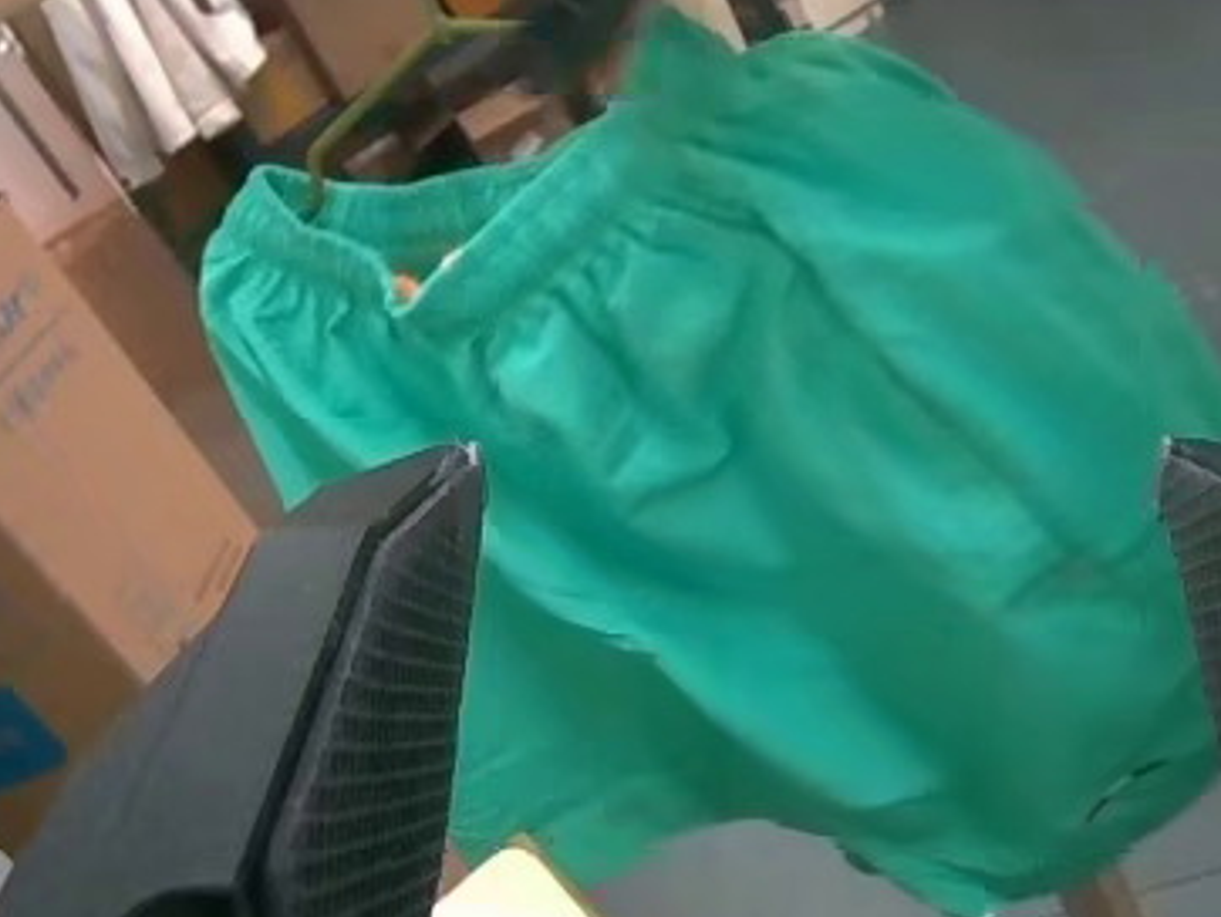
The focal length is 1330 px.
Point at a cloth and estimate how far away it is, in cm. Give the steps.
Location: (801, 362)
Edges: (599, 123), (994, 906)
Size in the image = sqrt((994 - 599)^2 + (906 - 123)^2) = 877 px
Real size: about 27.0 cm
Distance from the camera = focal length * real size / size in the image = 1330 * 27.0 / 877 = 40.9 cm
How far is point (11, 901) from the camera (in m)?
0.06
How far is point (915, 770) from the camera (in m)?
0.40
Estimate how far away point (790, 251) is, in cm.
37.2
